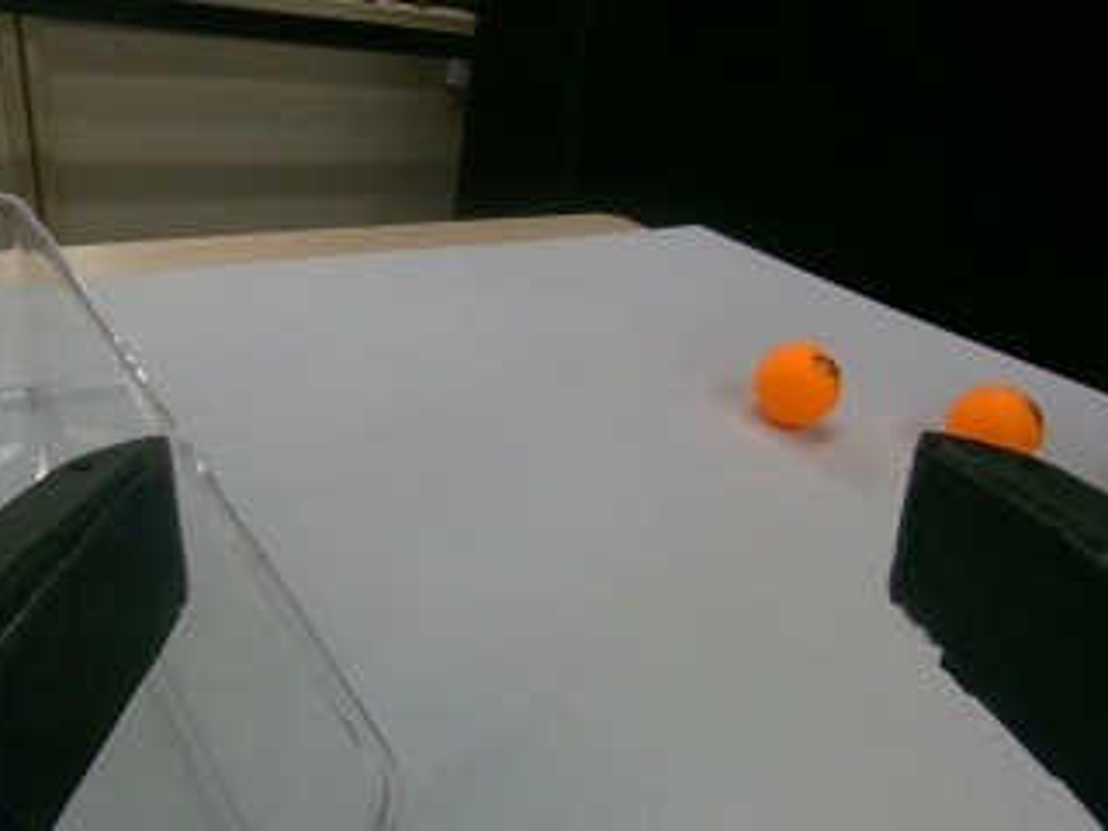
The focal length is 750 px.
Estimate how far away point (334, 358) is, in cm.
35.6
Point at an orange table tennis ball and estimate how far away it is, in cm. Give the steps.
Location: (798, 379)
Edges: (798, 344), (798, 427)
Apparent size = 427 - 344 = 83 px
True size ~ 4.0 cm
Depth = focal length * true size / apparent size = 750 * 4.0 / 83 = 36.1 cm
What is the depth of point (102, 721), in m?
0.068
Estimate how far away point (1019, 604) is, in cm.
6.8
